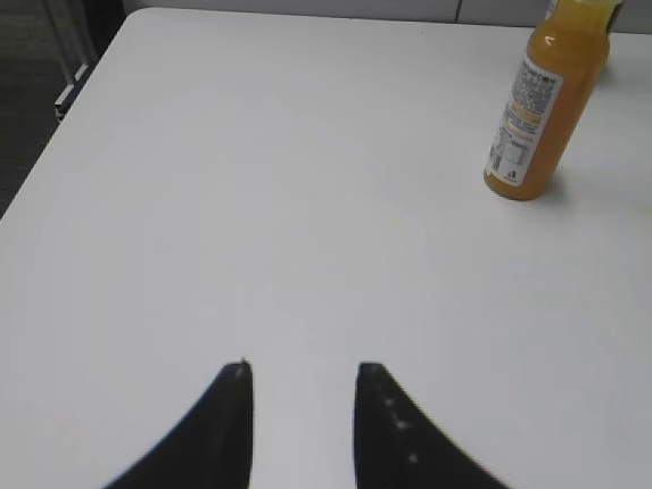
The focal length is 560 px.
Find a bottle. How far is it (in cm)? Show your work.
Pixel: (567, 54)
Edges: (514, 81), (583, 106)
Span in the image = sqrt((583 - 514)^2 + (106 - 81)^2) = 73 px
Physical span: about 5.2 cm
Distance from the camera = focal length * physical span / span in the image = 560 * 5.2 / 73 = 39.9 cm
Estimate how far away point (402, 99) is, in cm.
57.4
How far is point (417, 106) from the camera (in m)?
0.564
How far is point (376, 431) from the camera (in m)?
0.094
